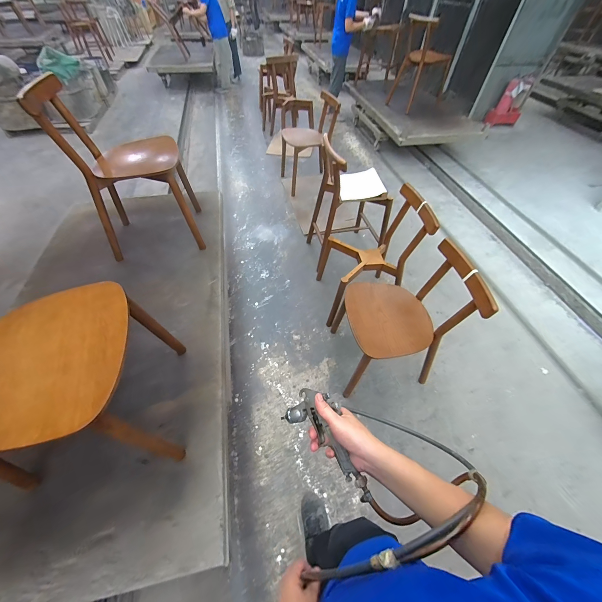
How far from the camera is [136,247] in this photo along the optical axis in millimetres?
1670

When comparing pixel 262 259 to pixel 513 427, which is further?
pixel 262 259

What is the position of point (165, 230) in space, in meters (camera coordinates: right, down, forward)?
(-0.904, -0.469, 1.723)

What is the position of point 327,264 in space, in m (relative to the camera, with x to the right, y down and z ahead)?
(0.221, -0.306, 2.133)

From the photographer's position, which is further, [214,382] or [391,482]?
[214,382]

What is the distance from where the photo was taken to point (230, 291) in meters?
2.048

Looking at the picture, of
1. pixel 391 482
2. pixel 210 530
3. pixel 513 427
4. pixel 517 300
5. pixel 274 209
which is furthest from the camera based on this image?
pixel 274 209

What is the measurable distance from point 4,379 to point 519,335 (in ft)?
8.497

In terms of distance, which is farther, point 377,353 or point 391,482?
point 377,353

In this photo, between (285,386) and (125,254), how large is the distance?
4.311ft

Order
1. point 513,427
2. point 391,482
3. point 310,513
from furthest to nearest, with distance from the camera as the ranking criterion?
point 513,427
point 310,513
point 391,482

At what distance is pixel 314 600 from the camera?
478 millimetres

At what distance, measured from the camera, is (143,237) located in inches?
67.82

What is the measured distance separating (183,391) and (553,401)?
2.163 metres

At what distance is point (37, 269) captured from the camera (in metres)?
1.618

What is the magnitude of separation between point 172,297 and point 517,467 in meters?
2.094

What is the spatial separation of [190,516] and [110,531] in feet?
0.919

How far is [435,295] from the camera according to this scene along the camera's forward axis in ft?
6.711

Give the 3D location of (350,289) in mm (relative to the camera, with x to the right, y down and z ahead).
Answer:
(256, -62, 1343)

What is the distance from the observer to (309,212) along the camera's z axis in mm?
2681

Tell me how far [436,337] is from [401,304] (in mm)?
237

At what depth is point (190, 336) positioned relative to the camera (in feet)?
4.142

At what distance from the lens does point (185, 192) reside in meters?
1.773
